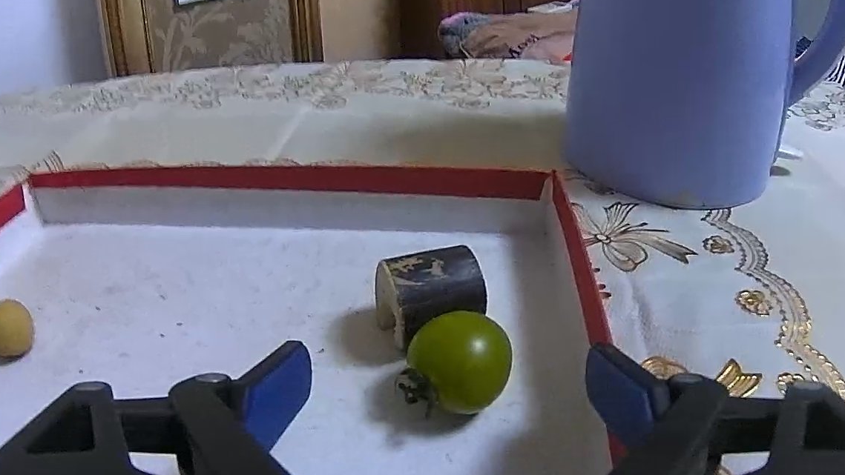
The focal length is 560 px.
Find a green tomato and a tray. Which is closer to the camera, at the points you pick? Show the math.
Green tomato: pixel (462, 356), depth ≈ 16.5 cm
Tray: pixel (149, 278), depth ≈ 24.0 cm
Comparison: 16.5 < 24.0
Closer to the camera: green tomato
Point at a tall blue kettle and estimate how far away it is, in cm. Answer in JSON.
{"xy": [688, 75], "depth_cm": 28.0}
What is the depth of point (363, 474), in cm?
15.8
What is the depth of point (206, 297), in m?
0.231
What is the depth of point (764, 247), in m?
0.265
